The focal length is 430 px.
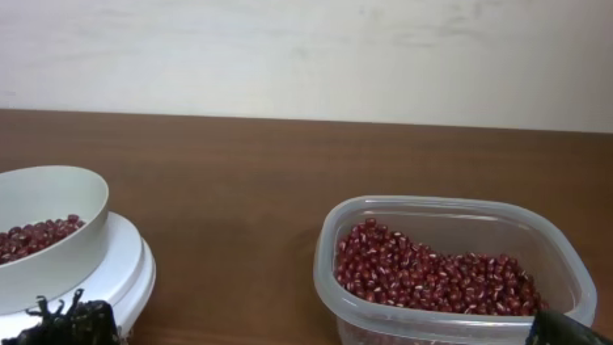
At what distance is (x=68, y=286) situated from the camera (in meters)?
0.28

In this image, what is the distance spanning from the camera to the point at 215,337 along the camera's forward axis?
0.986 feet

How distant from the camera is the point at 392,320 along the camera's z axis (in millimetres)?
220

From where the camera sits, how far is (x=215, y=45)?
0.60 meters

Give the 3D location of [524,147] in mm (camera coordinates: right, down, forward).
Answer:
(290, -33, 550)

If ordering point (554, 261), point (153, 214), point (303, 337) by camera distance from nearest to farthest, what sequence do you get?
point (554, 261) → point (303, 337) → point (153, 214)

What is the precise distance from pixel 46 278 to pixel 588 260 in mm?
416

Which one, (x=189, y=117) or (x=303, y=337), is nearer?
(x=303, y=337)

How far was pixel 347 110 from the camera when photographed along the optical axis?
620mm

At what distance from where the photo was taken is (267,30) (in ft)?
1.90

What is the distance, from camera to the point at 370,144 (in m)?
0.56

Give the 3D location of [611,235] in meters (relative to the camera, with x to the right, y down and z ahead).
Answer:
(0.291, 0.060, 0.389)

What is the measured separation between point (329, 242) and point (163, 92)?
0.46 m

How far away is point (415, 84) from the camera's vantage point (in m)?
0.59

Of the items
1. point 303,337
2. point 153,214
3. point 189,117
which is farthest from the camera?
point 189,117

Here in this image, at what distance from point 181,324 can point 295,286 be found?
8.9 centimetres

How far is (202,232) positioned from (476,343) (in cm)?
26.6

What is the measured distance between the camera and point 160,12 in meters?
0.58

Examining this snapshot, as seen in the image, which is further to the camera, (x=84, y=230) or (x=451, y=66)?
(x=451, y=66)

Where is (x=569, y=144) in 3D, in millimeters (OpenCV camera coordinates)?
(356, -37, 557)

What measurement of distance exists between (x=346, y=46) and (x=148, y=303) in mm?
406

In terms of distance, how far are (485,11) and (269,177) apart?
1.137 ft
